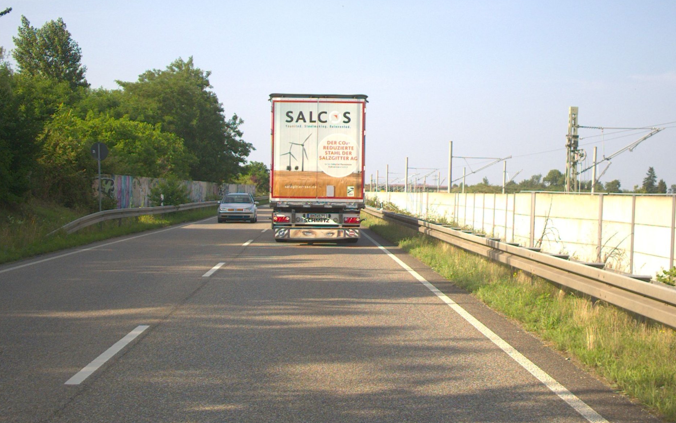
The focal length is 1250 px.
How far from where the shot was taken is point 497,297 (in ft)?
54.4

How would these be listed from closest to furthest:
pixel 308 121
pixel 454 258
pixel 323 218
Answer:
pixel 454 258 → pixel 308 121 → pixel 323 218

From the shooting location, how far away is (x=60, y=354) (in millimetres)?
11251

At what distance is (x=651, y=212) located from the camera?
44.1 m

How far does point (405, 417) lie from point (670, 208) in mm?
35199

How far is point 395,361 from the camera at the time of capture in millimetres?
11208

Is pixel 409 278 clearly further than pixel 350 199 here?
No

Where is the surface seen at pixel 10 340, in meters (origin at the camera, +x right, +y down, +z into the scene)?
(-3.27, 1.28, 12.45)

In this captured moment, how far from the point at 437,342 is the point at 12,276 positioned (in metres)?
10.6

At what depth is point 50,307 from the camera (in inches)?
615

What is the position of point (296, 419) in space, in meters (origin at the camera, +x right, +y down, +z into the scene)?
(-0.27, 1.37, 8.26)

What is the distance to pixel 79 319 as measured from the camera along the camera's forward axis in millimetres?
14452

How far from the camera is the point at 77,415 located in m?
8.38

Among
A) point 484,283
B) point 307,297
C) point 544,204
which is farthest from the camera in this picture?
point 544,204

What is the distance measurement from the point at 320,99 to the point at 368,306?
1663 cm

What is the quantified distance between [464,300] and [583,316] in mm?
3263

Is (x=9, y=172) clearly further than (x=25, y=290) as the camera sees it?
Yes

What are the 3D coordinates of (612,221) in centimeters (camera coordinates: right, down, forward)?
(1103, 40, 4997)

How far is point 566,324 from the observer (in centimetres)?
1308

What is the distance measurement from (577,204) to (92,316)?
130 ft

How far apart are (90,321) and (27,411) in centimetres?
580

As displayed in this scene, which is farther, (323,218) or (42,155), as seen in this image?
(42,155)

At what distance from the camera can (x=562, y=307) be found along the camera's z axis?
50.0 ft
